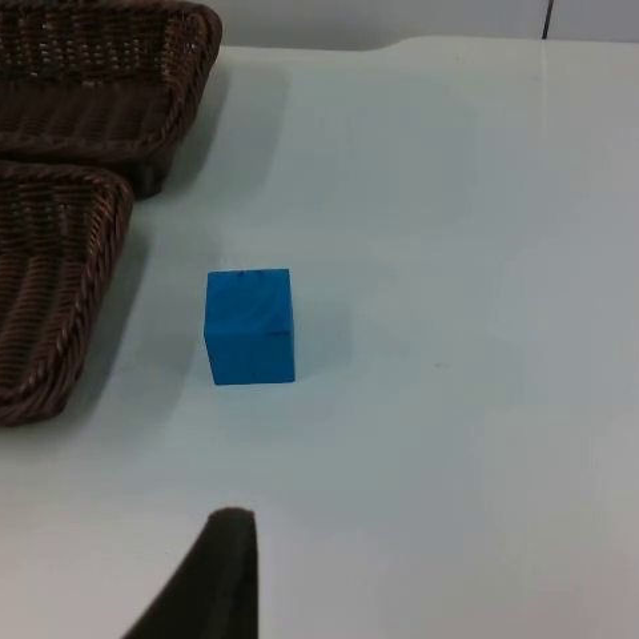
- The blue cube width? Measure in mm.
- 49 mm.
